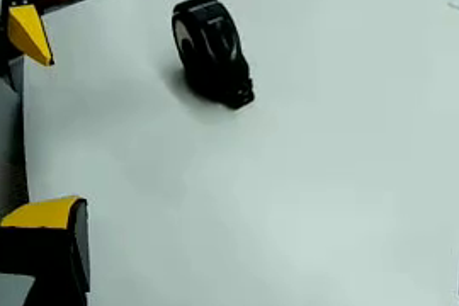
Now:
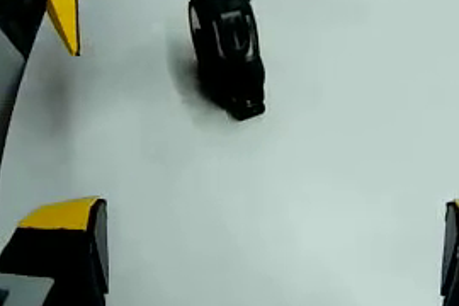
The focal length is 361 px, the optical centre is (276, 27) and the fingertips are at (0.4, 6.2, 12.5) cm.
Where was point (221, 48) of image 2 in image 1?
[212, 51]
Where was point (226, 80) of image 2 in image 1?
[216, 78]
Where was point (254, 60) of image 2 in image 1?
[238, 58]
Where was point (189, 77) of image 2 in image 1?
[180, 82]
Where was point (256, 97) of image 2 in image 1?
[246, 87]
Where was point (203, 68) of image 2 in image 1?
[190, 73]
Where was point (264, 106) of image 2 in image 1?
[253, 94]
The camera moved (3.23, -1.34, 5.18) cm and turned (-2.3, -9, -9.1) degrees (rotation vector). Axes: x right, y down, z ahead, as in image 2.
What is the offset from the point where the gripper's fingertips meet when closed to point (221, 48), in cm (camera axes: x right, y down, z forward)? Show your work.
Same point in image 1: (212, 51)
Lens distortion: small
Corrected for the turn = (212, 51) rotated by (2.3, 9, 9.1) degrees = (267, 30)
Disparity in x = 267 - 221 = 46 px
Pixels from centre = 267 - 276 = -9 px
Depth = (focal length * move right - pixels from centre * move ahead) / disparity = (361 * 3.23 - (-9) * 5.18) / 46 = (1166.03 - (-46.62)) / 46 = 1212.65 / 46 = 26.4 cm
Right of the camera = (x - centre x) * depth / focal length = (221 - 276) * 26.4 / 361 = -4.0 cm
Down from the camera = (y - centre y) * depth / focal length = (48 - 27) * 26.4 / 361 = 1.5 cm
From the fingertips = (right, down, depth) - fingertips = (-4.0, 1.5, 26.4) - (0.4, 6.2, 12.5) = (-4.4, -4.7, 13.9) cm
Is that point where the fingertips would close? no
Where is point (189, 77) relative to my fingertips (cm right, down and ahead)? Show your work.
Same point in image 1: (180, 82)
Lens distortion: small
Corrected for the turn = (180, 82) rotated by (2.3, 9, 9.1) degrees = (233, 55)
Disparity in x = 233 - 189 = 44 px
Pixels from centre = 233 - 276 = -43 px
Depth = (focal length * move right - pixels from centre * move ahead) / disparity = (361 * 3.23 - (-43) * 5.18) / 44 = (1166.03 - (-222.74)) / 44 = 1388.77 / 44 = 31.6 cm
Right of the camera: about -7.8 cm
Down from the camera: about 4.5 cm
From the fingertips = (right, down, depth) - fingertips = (-7.8, 4.5, 31.6) - (0.4, 6.2, 12.5) = (-8.2, -1.7, 19.1) cm
Is that point where the fingertips would close? no
